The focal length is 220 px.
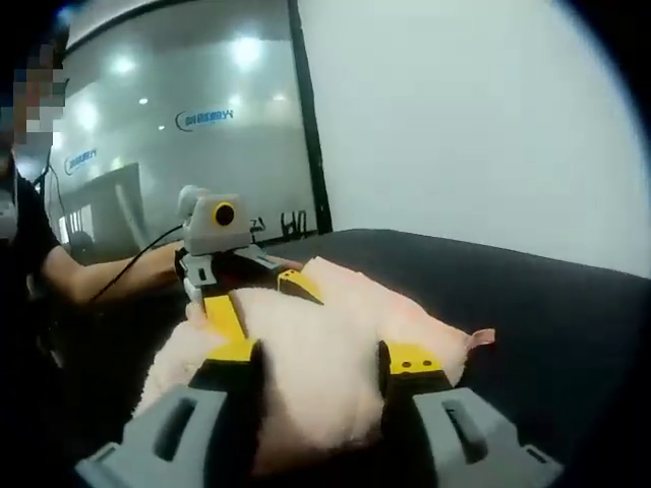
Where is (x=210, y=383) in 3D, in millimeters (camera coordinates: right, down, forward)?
(-44, 54, 62)

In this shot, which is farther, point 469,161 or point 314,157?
point 314,157

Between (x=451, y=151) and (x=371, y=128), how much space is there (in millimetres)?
258

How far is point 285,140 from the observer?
786mm

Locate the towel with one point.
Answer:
[476,337]

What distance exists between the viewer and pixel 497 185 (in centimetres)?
27.0

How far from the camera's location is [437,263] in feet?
0.916

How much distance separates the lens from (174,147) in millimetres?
619

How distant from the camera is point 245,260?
0.735ft

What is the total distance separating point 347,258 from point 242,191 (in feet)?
1.856

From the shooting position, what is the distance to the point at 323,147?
30.45 inches

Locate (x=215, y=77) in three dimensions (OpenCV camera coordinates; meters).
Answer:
(-0.459, -0.702, 0.611)

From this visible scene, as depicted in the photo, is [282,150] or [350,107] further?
[282,150]

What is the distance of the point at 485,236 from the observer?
0.317m

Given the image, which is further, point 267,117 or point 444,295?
point 267,117

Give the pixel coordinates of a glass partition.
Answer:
(183,132)

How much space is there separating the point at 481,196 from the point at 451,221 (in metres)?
0.091

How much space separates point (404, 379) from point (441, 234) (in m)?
0.417

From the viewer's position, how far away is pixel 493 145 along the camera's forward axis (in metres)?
0.252
